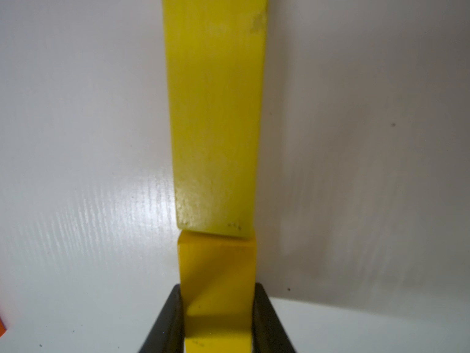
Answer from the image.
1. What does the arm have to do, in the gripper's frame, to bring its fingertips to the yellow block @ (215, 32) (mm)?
Left 1 mm / up 97 mm / forward 8 mm.
